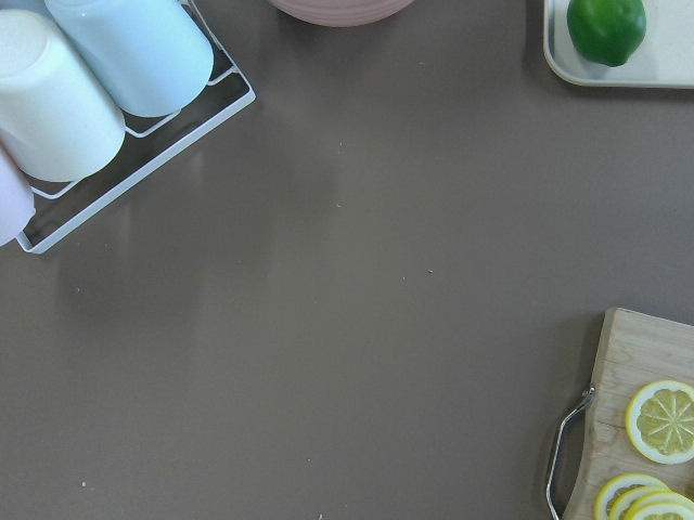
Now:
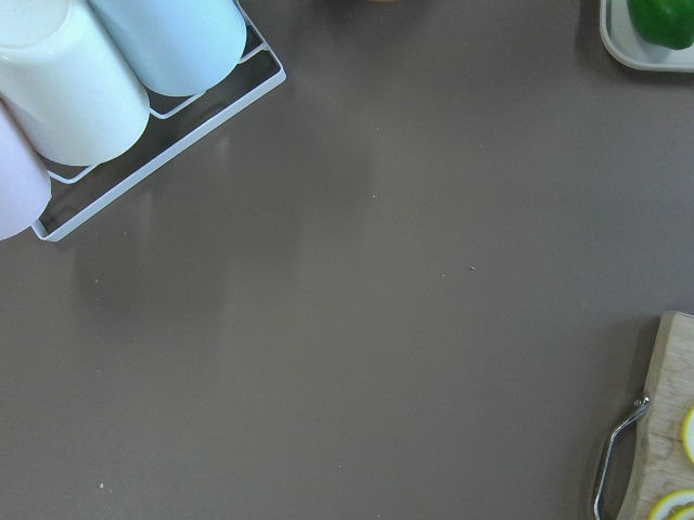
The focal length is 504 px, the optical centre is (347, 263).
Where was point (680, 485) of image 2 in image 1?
[625, 469]
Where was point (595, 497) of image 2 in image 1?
[547, 483]
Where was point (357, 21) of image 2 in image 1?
[321, 44]
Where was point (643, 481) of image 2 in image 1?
[591, 466]
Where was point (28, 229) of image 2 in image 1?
[13, 241]
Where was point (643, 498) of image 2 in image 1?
[591, 483]
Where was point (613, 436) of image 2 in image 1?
[562, 425]
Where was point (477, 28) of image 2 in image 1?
[432, 50]
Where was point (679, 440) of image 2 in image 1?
[623, 427]
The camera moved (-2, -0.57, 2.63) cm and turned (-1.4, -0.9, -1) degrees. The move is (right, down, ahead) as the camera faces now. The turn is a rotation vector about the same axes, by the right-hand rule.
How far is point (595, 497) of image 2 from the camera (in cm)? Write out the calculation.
Match in image 1: (547, 483)
Lens distortion: small
With the camera's turn undone = (547, 483) rotated by (1.4, 0.9, 1) degrees = (550, 473)
Disparity in x = 550 - 595 = -45 px
Pixels from centre = 550 - 347 = 203 px
Depth = (focal length · move right - pixels from centre · move ahead) / disparity = (504 · (-2) - 203 · 2.63) / (-45) = (-1008 - 533.89) / (-45) = -1541.89 / (-45) = 34.3 cm
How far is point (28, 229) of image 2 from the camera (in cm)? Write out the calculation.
Match in image 1: (13, 241)
Lens distortion: small
With the camera's turn undone = (13, 241) rotated by (1.4, 0.9, 1) degrees = (24, 223)
Disparity in y = 223 - 229 = -6 px, too small to triangulate
Estimated depth ≈ 39.1 cm
